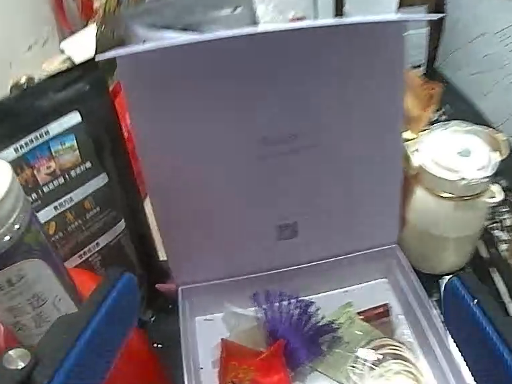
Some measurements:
<question>Select the object that is smaller in real life: the box lid at pixel [268, 135] or the purple tassel at pixel [294, 320]. Format: JSON</question>
<answer>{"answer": "purple tassel"}</answer>
<question>With respect to the picture, does the purple tassel at pixel [294, 320] head down or up to reach the box lid at pixel [268, 135]? Format: JSON</question>
<answer>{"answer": "up"}</answer>
